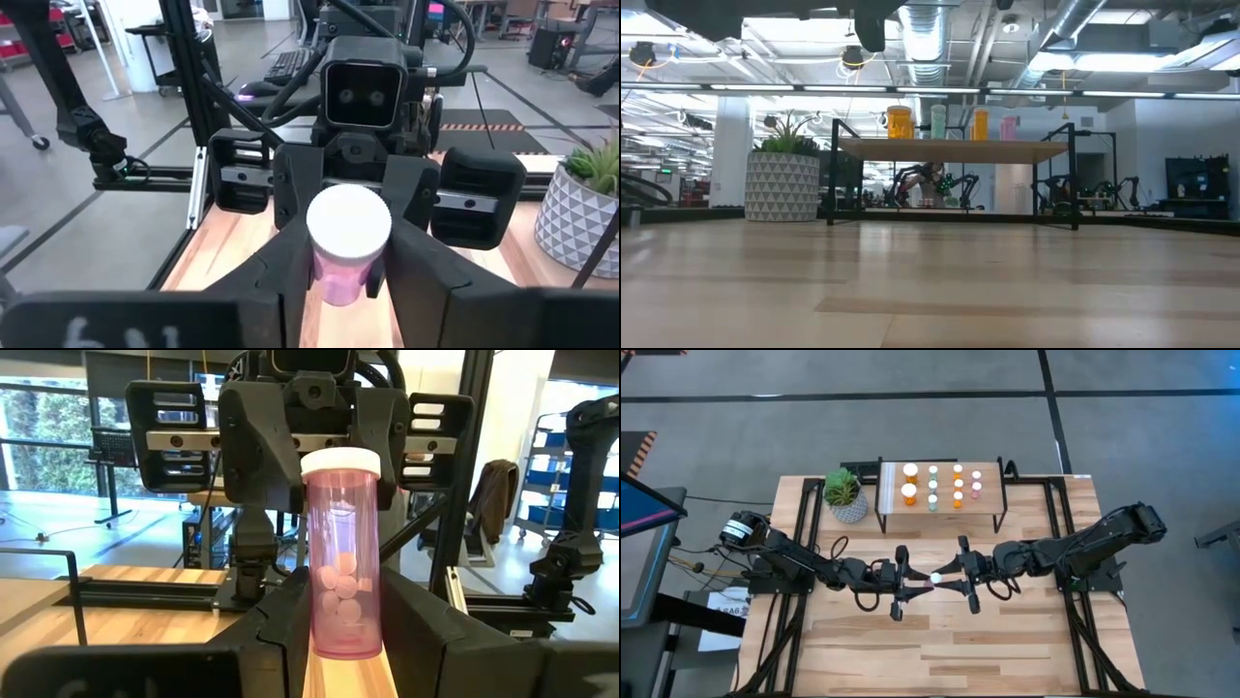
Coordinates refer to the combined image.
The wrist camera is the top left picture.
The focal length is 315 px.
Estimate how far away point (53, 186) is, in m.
2.35
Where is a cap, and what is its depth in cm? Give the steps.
Location: (349, 221)
Endpoints: (309, 204), (385, 243)
Size in pixels = √((385 − 309)² + (243 − 204)²) = 85 px
Physical size ≈ 2.5 cm
Depth = focal length × physical size ÷ size in pixels = 315 × 2.5 ÷ 85 = 9.3 cm
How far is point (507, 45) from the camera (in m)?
5.10
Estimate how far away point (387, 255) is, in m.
0.10
